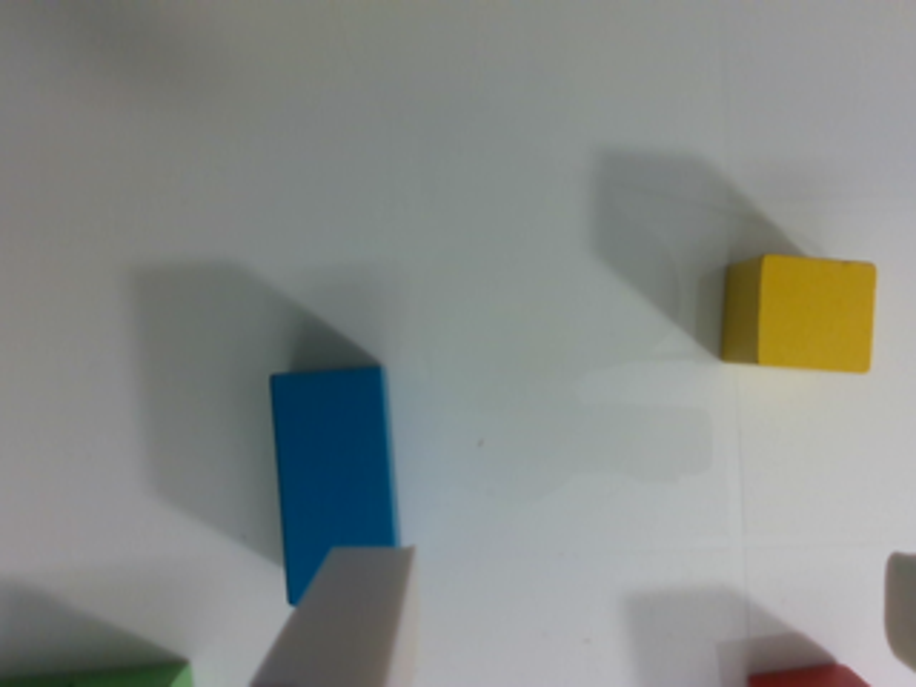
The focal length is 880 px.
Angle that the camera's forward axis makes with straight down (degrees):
1
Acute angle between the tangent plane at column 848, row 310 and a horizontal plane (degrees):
0
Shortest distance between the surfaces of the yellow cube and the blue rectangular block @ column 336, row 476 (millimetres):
92
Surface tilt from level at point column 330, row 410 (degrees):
1
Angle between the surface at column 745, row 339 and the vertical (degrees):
2
